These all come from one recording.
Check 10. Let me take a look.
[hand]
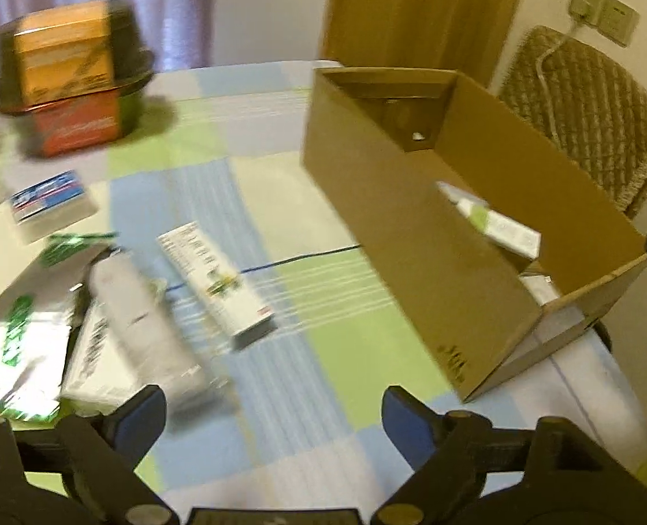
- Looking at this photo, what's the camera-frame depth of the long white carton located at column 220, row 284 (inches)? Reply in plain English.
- Maybe 13.5 inches.
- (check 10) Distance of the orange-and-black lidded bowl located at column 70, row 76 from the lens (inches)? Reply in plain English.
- The orange-and-black lidded bowl located at column 70, row 76 sits about 15.0 inches away.
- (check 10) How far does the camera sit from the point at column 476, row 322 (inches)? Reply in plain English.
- That's 11.8 inches.
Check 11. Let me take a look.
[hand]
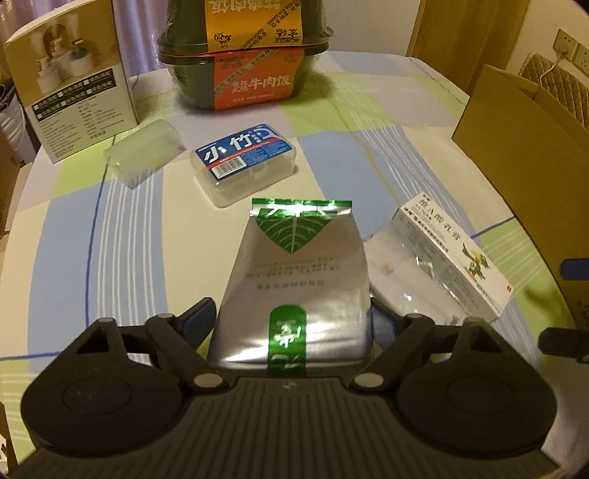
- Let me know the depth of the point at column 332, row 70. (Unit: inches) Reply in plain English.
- The depth is 16.0 inches.
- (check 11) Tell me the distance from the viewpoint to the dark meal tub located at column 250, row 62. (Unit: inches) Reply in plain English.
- I'd estimate 9.8 inches.
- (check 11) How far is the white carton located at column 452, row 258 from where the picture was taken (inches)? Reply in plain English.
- Somewhere near 7.3 inches.
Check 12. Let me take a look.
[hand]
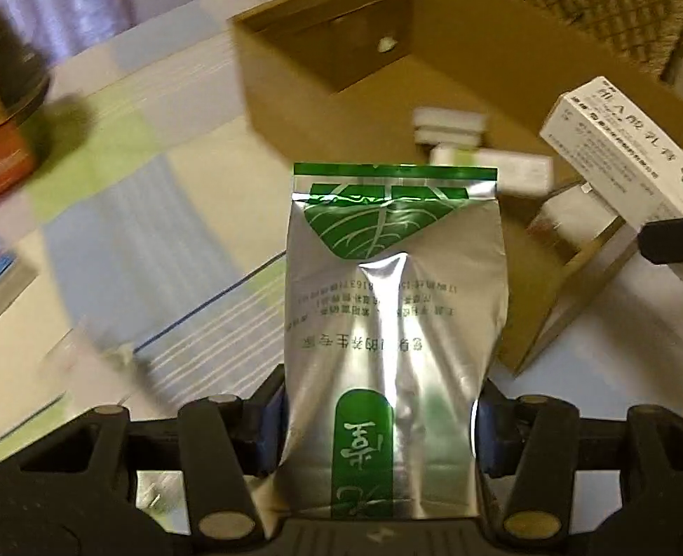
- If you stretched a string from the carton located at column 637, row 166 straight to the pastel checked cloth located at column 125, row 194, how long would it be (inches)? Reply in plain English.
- Around 16.5 inches, point to point.
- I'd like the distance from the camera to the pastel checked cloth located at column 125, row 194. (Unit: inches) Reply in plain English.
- It's about 17.8 inches away.
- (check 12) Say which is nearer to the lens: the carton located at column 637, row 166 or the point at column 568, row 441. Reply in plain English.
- The point at column 568, row 441 is closer to the camera.
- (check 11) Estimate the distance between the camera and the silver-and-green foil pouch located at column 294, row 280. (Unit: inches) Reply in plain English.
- Maybe 5.6 inches.
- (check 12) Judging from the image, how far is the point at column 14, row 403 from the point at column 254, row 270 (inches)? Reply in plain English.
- I'd say 8.8 inches.
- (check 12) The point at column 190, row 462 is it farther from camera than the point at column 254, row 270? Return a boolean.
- False
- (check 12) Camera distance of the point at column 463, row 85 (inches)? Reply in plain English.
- 20.2 inches or so.
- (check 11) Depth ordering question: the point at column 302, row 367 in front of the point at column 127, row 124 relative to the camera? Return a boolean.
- True
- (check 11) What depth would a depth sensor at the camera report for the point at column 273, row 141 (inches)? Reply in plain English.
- I'd say 9.3 inches.
